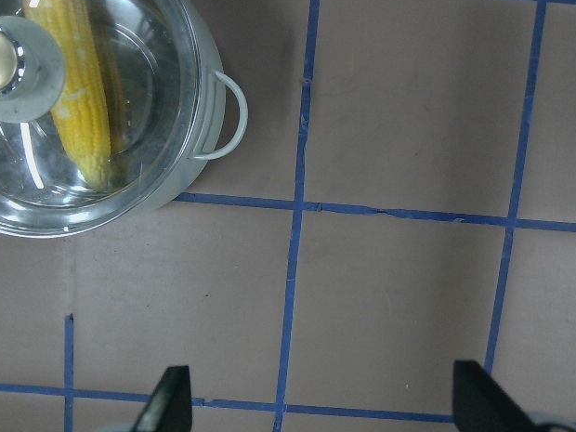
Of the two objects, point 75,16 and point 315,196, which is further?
point 315,196

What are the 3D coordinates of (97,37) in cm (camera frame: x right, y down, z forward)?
(-17.1, -16.0, 38.5)

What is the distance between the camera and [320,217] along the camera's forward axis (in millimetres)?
471

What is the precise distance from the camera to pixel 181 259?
1.558ft

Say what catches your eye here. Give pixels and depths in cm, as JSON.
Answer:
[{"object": "lid", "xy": [146, 97], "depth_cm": 40.7}, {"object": "corn", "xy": [86, 114], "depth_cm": 36.8}]

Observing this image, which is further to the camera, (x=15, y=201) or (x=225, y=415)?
(x=225, y=415)

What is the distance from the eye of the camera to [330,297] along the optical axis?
48.3 cm

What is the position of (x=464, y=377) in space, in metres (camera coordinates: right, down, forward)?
(0.055, 0.051, 0.136)

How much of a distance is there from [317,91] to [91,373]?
0.403 meters

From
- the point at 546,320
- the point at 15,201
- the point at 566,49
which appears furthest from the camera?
the point at 546,320

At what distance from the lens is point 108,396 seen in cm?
49.5

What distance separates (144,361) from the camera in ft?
1.609

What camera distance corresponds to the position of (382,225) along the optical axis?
0.473m

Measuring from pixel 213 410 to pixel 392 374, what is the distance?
0.690 feet

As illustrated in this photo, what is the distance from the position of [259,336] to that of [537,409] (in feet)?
1.104

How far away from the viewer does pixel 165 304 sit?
48.1 centimetres

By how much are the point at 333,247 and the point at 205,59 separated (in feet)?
0.786

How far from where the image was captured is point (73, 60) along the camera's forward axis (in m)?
0.358
